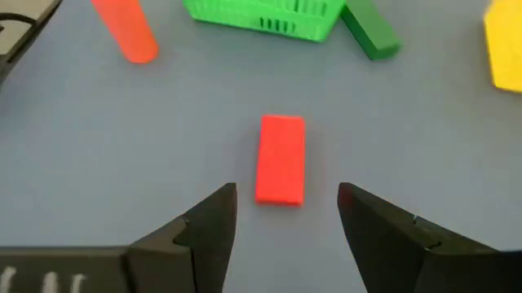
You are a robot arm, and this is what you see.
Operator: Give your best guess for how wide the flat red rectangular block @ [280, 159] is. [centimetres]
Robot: 3.0 centimetres
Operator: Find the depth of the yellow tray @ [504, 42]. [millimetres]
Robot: 210 millimetres
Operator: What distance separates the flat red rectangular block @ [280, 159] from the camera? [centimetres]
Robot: 16.9 centimetres
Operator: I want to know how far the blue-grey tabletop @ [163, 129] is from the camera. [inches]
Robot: 7.8 inches
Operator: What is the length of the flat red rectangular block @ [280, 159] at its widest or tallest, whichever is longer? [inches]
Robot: 2.4 inches
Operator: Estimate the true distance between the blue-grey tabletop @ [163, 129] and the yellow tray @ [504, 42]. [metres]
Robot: 0.277 metres
